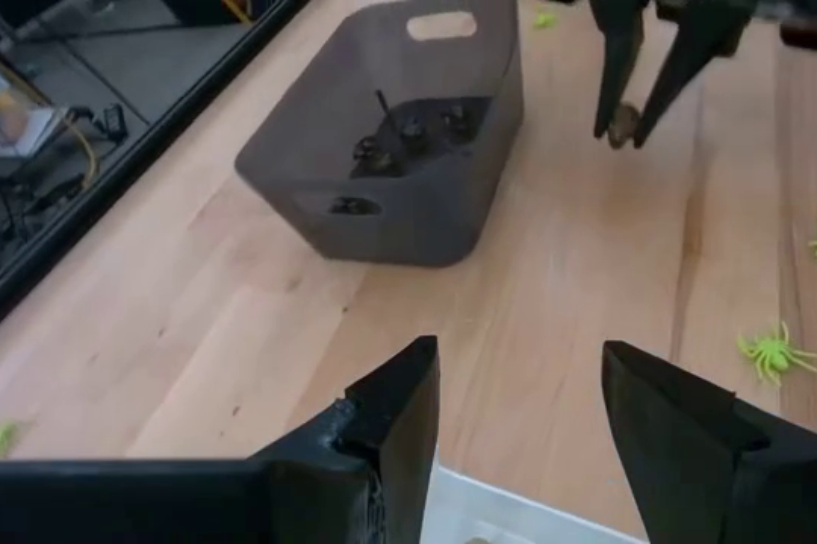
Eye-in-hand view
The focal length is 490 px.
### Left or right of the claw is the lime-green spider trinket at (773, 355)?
right

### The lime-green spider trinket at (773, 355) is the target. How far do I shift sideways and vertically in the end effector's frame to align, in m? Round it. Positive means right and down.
(0.13, 0.05)

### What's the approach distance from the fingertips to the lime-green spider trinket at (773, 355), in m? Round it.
0.10

